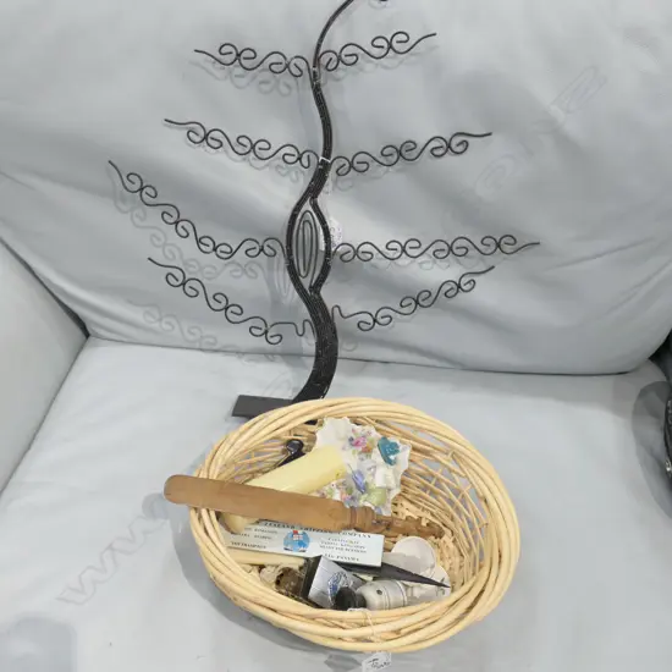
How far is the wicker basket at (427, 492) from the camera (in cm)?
83.3
